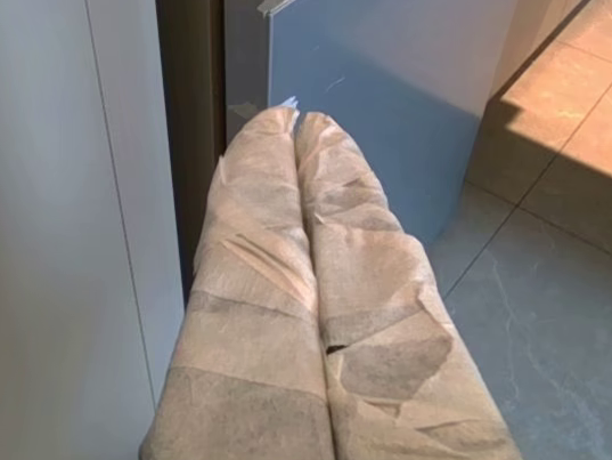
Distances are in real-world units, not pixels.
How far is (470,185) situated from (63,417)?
0.995 m

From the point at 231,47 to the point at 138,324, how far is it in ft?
1.104

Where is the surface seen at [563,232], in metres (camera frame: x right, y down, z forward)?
(0.474, 0.001, 1.451)

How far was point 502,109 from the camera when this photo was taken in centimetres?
165.7

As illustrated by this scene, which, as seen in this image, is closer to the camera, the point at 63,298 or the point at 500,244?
the point at 63,298

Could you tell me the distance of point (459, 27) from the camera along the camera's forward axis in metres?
0.915

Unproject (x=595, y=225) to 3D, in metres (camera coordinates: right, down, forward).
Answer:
(0.537, -0.012, 1.464)

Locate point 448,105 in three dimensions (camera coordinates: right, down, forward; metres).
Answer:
(0.191, -0.172, 1.037)

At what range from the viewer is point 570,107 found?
5.514 ft

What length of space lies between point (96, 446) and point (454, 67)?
0.639 meters

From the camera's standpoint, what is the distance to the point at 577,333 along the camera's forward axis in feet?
4.288

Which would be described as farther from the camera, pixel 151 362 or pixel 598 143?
pixel 598 143

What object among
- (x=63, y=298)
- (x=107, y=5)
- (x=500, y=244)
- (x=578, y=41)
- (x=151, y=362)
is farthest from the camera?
(x=578, y=41)

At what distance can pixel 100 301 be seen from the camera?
0.693 m

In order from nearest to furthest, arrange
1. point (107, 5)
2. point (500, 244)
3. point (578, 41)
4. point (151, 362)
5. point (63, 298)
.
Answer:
point (107, 5) → point (63, 298) → point (151, 362) → point (500, 244) → point (578, 41)

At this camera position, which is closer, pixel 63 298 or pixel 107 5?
pixel 107 5

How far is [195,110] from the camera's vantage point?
658 mm

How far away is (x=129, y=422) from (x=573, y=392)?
720 millimetres

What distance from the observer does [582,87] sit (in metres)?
1.731

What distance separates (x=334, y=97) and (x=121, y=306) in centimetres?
29.2

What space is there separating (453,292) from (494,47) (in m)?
0.448

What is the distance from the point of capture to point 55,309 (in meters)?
0.635

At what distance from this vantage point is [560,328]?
1311mm
